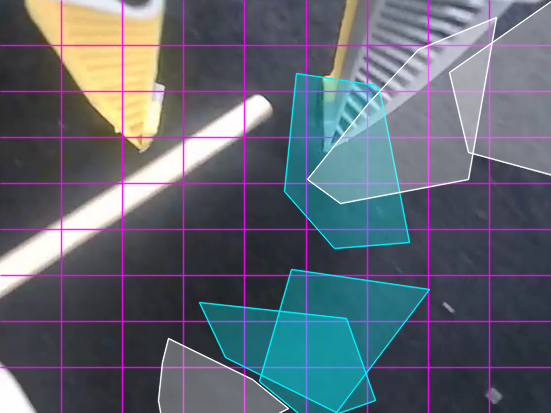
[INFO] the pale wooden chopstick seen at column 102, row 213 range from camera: 0.129 metres
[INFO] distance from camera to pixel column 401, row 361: 0.140 metres
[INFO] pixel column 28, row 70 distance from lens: 0.136 metres
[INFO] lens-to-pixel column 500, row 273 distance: 0.152 metres
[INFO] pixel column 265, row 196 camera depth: 0.142 metres
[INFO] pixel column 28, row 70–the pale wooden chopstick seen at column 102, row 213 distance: 0.050 metres
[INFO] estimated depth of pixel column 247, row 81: 0.149 metres
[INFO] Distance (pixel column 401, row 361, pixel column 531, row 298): 0.052 metres
